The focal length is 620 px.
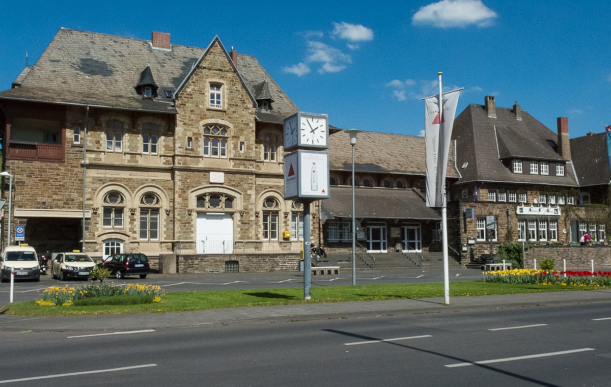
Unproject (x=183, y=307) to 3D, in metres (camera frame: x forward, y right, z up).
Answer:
(16.50, -3.23, -3.03)

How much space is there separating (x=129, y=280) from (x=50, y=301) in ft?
46.7

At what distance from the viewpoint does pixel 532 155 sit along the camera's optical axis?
5772cm

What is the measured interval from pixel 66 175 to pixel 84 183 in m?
1.19

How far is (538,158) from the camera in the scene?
57594 millimetres

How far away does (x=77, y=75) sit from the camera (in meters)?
40.1

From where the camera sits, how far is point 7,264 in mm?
30828

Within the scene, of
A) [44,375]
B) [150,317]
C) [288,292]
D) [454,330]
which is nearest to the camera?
[44,375]

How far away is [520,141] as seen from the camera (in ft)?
194

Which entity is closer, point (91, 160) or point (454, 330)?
point (454, 330)

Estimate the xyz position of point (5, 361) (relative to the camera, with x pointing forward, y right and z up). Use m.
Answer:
(9.54, -4.59, -2.58)

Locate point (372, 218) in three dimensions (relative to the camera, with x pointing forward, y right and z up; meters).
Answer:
(47.22, 5.08, -1.87)

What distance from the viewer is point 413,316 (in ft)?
50.6

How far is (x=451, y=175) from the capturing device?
181 feet

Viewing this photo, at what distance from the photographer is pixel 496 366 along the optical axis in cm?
877

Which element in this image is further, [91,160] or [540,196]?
[540,196]

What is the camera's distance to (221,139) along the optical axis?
139 feet

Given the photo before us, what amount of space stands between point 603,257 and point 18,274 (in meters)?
44.2

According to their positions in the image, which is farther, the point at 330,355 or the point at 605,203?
the point at 605,203

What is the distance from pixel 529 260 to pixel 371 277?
19.4 m

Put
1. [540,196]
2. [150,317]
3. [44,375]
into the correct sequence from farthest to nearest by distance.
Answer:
[540,196]
[150,317]
[44,375]

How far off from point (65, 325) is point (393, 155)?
43548mm

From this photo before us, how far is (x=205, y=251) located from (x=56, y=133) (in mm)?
12489
